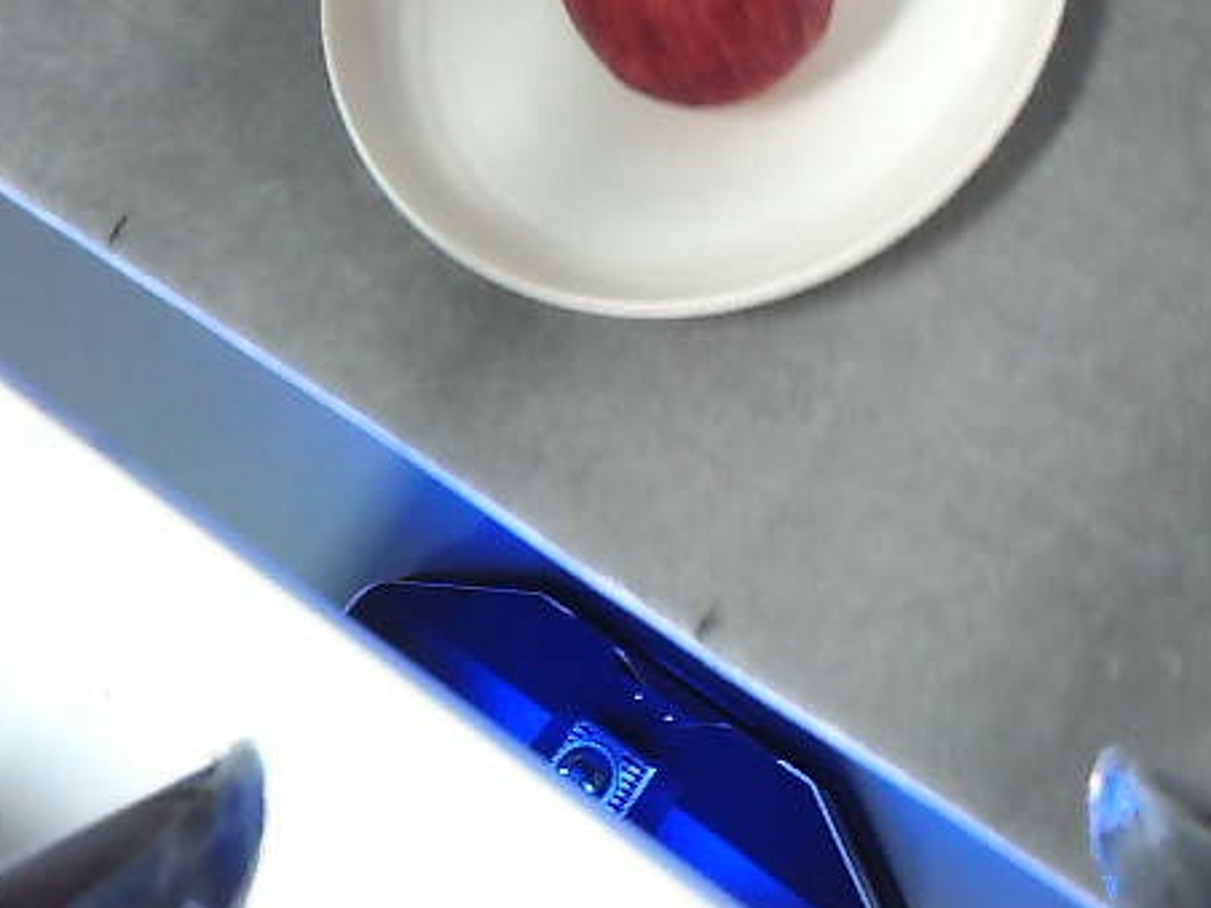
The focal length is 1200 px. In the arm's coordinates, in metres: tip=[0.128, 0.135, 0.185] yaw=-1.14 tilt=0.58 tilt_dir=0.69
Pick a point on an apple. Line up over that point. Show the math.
Apple: pixel (700, 6)
Where the gripper would land: (799, 784)
Gap right in the image ≈ -0.018 m
Gap up in the image ≈ 0.181 m
Image right, in the arm's axes = (cos(yaw), sin(yaw)) = (cos(-1.14), sin(-1.14)) = (0.418, -0.909)
Image up, in the arm's axes = (-sin(yaw), cos(yaw)) = (0.909, 0.418)
Move = gap right × image right + gap up × image up = -0.018 × (0.418, -0.909) + 0.181 × (0.909, 0.418) = (0.157, 0.092) m
New position = tip + move = (0.128, 0.135) + (0.157, 0.092) = (0.285, 0.227) m
Length of the move = √(0.157² + 0.092²) = 0.182 m
Lined up before the move (within 0.02 m)? 0.182 ≥ 0.02, so no
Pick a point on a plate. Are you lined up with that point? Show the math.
Plate: pixel (604, 199)
Where the gripper would land: (799, 784)
Gap right in the image ≈ -0.054 m
Gap up in the image ≈ 0.163 m
Image right, in the arm's axes = (cos(yaw), sin(yaw)) = (cos(-1.14), sin(-1.14)) = (0.418, -0.909)
Image up, in the arm's axes = (-sin(yaw), cos(yaw)) = (0.909, 0.418)
Move = gap right × image right + gap up × image up = -0.054 × (0.418, -0.909) + 0.163 × (0.909, 0.418) = (0.126, 0.117) m
New position = tip + move = (0.128, 0.135) + (0.126, 0.117) = (0.254, 0.252) m
Length of the move = √(0.126² + 0.117²) = 0.172 m
Lined up (within 0.02 m)? 0.172 ≥ 0.02, so no
